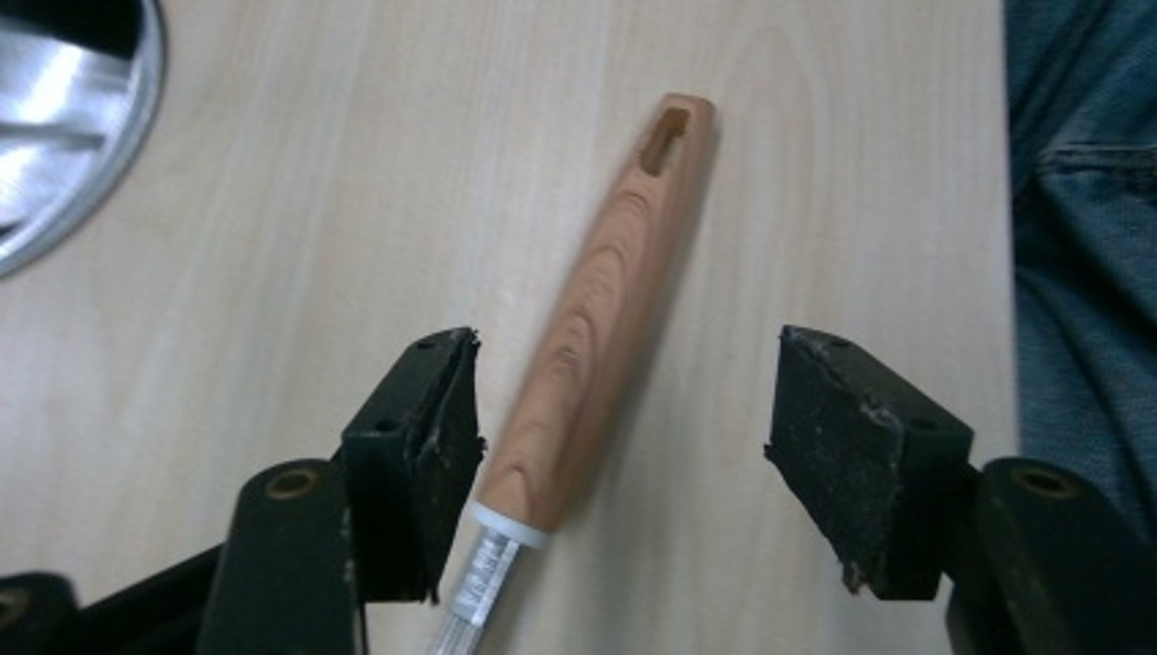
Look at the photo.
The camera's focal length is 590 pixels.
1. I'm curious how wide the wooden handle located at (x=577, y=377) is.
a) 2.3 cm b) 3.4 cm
a) 2.3 cm
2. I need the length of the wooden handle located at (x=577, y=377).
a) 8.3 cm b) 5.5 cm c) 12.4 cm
c) 12.4 cm
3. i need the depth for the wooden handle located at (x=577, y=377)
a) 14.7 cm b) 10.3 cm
a) 14.7 cm
